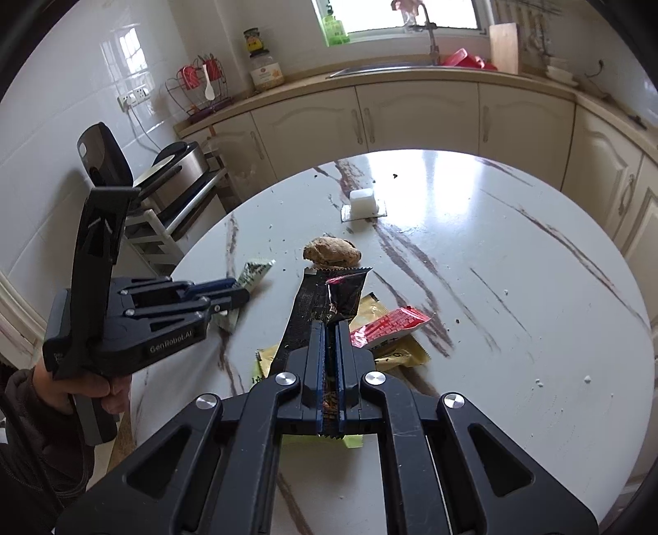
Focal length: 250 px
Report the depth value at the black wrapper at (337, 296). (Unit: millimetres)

130

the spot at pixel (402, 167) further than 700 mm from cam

No.

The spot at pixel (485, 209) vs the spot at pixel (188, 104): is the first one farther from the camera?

No.

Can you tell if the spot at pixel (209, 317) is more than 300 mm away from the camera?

No.

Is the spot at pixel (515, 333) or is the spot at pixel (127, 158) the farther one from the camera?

spot at pixel (127, 158)

